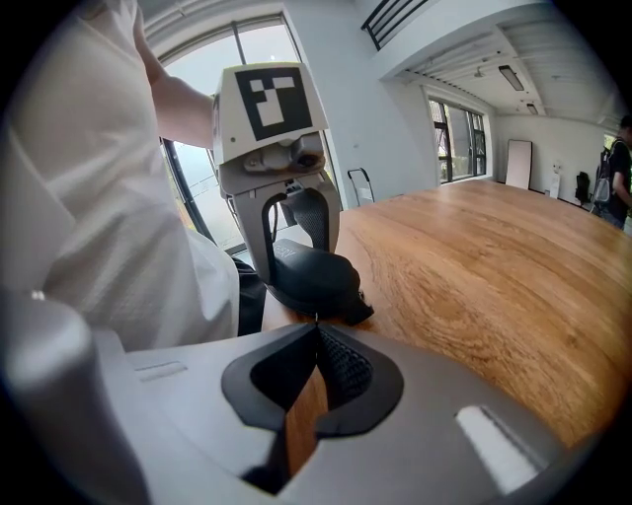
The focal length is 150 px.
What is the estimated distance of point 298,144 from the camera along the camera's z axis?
3.96 inches

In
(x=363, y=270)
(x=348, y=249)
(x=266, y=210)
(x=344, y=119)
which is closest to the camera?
(x=266, y=210)

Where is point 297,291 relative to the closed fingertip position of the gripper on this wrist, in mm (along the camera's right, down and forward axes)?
(-9, -19, 13)

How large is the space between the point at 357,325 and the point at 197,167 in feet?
10.047

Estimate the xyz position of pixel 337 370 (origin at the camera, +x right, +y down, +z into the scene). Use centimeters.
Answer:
(1.2, 7.0, 7.3)

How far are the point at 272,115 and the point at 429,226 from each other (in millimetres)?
300

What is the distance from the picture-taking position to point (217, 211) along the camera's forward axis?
7.401 ft

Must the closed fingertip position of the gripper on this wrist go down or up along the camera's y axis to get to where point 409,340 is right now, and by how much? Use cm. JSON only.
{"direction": "down", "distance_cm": 2.2}

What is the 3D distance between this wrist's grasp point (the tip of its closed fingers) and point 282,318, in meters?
0.072

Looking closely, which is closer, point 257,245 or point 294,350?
point 294,350

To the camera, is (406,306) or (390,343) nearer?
(390,343)

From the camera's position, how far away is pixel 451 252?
169mm

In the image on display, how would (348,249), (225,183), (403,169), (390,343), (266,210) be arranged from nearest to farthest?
1. (390,343)
2. (225,183)
3. (266,210)
4. (348,249)
5. (403,169)

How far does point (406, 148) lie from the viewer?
2070 millimetres

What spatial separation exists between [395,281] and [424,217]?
216 mm

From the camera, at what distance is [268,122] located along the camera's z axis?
0.079 metres

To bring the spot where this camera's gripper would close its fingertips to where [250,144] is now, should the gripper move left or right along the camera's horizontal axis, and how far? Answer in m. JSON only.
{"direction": "left", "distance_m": 0.036}

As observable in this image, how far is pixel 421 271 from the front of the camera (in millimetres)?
162

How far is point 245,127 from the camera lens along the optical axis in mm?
74

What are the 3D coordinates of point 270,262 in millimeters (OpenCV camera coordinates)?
(-43, 12, 135)

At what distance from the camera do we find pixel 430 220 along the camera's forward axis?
0.875ft

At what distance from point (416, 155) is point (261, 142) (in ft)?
10.515

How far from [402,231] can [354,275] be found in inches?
7.78

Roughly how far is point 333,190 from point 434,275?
154 mm

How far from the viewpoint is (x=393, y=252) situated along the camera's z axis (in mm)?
211

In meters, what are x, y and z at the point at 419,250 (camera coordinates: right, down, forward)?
(0.152, 0.000, 0.198)

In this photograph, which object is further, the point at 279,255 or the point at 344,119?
the point at 344,119
